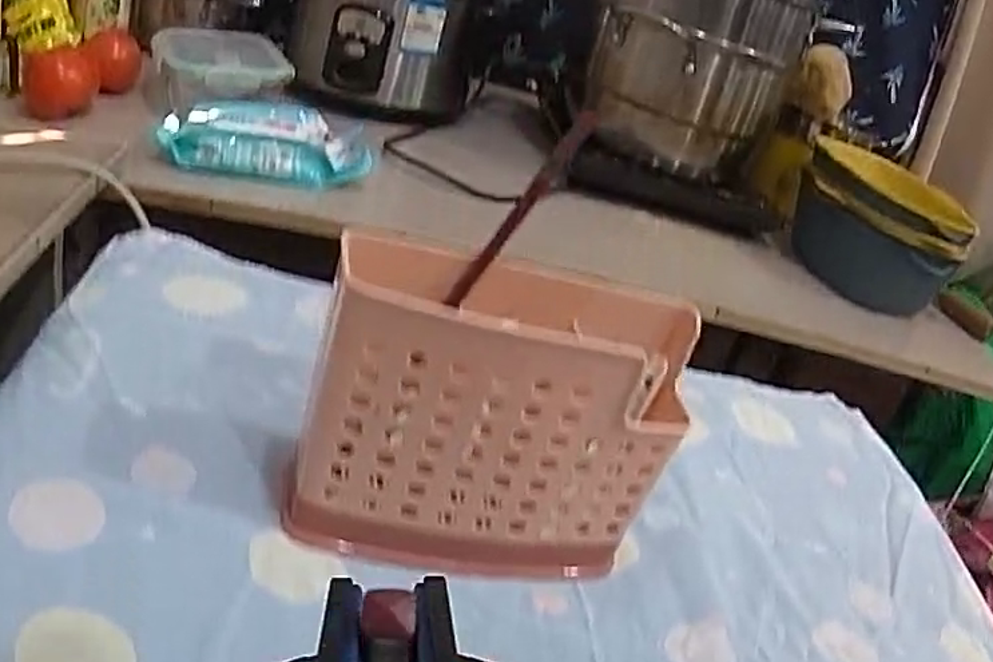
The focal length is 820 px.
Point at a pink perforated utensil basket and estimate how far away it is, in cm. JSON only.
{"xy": [507, 432], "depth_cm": 37.6}
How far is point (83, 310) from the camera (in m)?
0.53
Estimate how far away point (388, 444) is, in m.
0.38
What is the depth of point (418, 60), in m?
0.93
